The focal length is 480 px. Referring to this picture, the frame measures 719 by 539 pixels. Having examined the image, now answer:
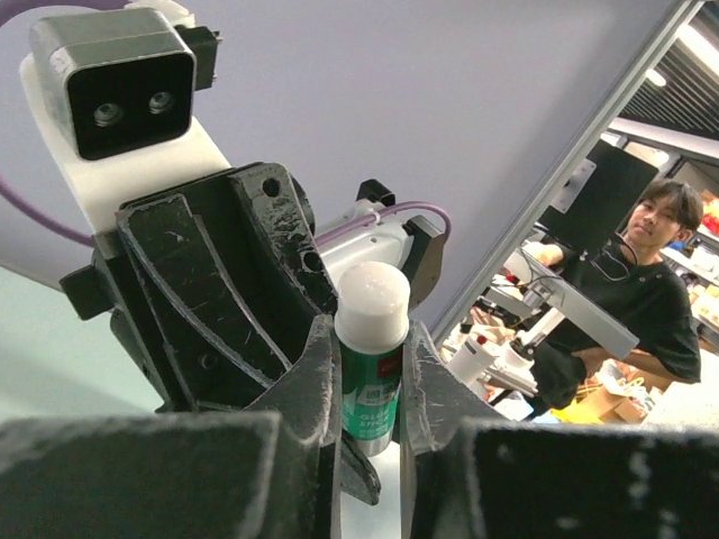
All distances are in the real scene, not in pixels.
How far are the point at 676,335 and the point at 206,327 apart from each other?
1657 millimetres

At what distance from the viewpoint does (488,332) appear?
1.46 meters

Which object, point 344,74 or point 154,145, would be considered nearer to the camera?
point 154,145

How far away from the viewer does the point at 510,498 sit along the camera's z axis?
3.0 centimetres

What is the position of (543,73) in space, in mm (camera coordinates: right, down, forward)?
(299, -319, 768)

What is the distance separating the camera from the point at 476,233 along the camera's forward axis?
0.88 m

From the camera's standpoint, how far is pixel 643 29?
2.464ft

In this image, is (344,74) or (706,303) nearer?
(344,74)

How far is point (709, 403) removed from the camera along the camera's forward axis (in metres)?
3.42

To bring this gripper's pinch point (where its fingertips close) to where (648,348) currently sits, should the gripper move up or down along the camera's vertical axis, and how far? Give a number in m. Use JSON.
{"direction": "down", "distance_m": 0.232}

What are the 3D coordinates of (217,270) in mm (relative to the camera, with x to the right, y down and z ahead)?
(-50, 0, 175)

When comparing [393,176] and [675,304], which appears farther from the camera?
[675,304]

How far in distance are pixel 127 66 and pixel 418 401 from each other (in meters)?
0.14

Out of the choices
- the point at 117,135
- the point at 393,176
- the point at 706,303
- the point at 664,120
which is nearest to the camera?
the point at 117,135

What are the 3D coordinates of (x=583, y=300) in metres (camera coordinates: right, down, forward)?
(0.480, 0.066, 1.009)

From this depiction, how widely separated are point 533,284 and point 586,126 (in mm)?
381

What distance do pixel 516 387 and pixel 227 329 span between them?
1459 mm

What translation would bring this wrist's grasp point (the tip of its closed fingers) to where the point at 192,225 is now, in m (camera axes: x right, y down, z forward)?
(-0.066, -0.035, 0.027)

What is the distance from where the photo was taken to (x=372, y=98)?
2.516 feet

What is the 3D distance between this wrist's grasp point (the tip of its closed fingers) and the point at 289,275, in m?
0.05

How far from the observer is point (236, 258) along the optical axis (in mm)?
190

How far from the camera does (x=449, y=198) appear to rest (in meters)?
0.85

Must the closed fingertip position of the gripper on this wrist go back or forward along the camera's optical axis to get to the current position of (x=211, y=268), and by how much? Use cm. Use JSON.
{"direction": "forward", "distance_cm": 2.5}

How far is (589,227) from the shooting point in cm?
93.5

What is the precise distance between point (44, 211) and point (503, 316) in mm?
1126

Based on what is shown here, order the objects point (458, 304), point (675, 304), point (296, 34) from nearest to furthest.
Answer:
point (296, 34), point (458, 304), point (675, 304)

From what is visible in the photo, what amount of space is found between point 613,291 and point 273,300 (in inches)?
62.69
